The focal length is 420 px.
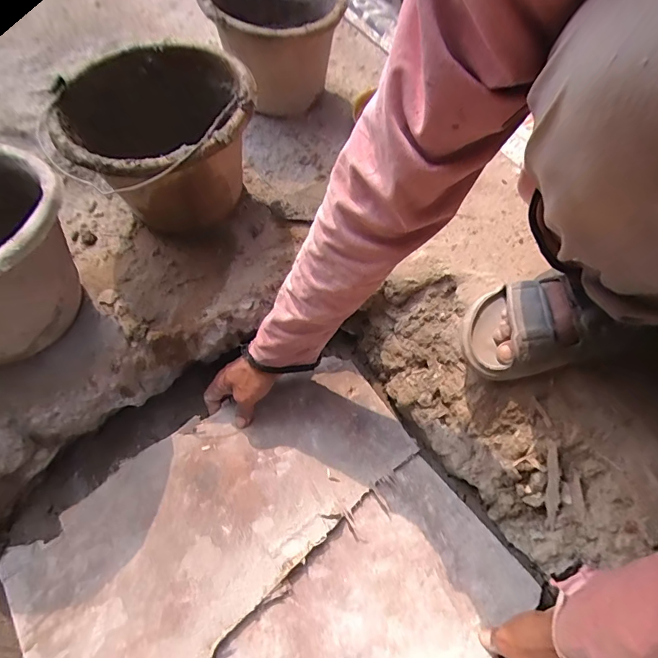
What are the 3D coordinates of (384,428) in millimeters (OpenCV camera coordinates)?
(76, 135, 574)

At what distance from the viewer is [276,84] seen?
0.631 m

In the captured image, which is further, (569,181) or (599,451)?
(599,451)

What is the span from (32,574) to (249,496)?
0.255m

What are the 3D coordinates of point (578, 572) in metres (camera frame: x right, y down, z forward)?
(0.243, 0.237, 0.411)

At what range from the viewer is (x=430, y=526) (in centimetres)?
51.8

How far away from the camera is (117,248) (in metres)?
0.579

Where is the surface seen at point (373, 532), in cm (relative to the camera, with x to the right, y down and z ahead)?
(5.4, 24.7, 51.0)

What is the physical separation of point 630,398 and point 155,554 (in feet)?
1.871

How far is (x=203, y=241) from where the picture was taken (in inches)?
22.89

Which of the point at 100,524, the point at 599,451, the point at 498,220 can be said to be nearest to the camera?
the point at 599,451

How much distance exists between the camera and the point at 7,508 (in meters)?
0.508

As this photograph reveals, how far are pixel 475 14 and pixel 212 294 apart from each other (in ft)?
1.358

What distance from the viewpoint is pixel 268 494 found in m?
0.520

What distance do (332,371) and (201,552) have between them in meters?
0.281

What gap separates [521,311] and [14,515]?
65.5 cm

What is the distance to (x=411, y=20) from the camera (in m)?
0.275

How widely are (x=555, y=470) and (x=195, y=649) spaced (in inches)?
17.12

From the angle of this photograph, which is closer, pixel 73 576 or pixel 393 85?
pixel 393 85

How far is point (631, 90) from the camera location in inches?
6.58

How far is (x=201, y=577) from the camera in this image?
0.474 metres

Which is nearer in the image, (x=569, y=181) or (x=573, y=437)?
(x=569, y=181)

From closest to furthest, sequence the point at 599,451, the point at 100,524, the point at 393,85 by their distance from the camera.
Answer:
1. the point at 393,85
2. the point at 599,451
3. the point at 100,524
